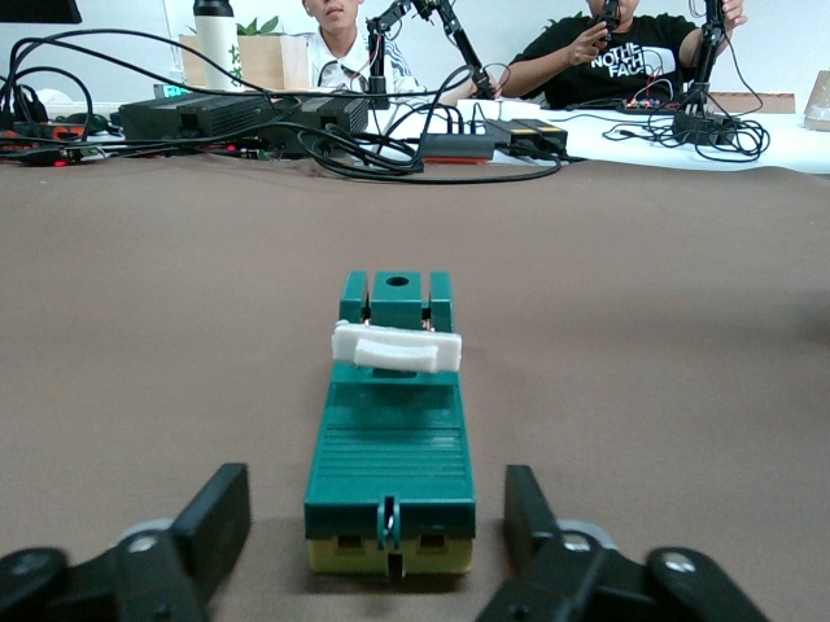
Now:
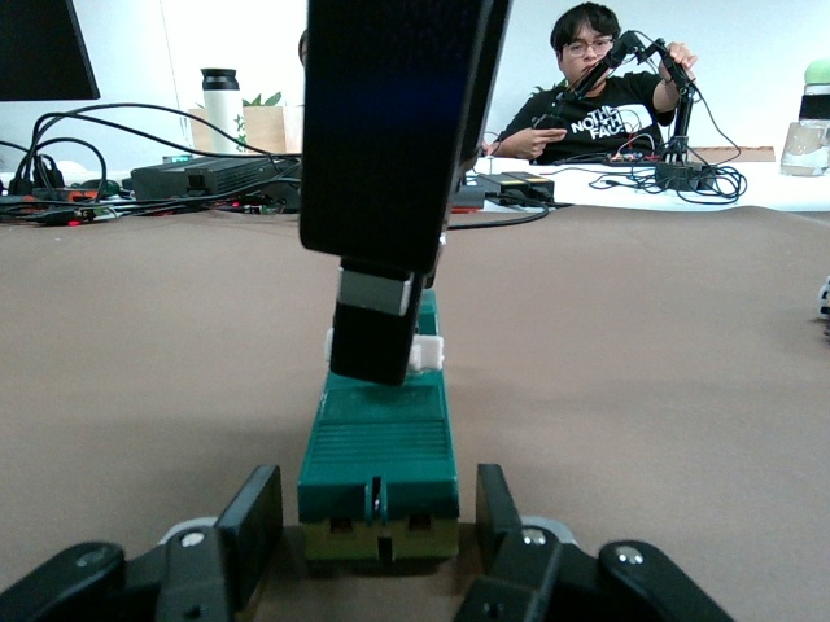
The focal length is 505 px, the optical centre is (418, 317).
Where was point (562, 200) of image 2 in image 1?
[575, 153]
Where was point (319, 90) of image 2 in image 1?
moved
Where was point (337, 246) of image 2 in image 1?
moved
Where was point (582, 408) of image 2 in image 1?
[599, 401]
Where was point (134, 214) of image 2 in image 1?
[124, 155]
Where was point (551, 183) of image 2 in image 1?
[564, 133]
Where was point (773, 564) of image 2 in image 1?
[800, 591]
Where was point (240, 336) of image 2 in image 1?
[238, 303]
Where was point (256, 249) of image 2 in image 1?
[253, 200]
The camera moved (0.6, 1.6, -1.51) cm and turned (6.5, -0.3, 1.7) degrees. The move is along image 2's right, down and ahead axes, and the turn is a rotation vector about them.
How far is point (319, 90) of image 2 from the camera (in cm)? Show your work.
Same point in image 1: it moved, so can't triangulate
Depth ≈ 10.9 cm
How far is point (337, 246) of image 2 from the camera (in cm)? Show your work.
Same point in image 1: it moved, so can't triangulate
Depth ≈ 12.4 cm
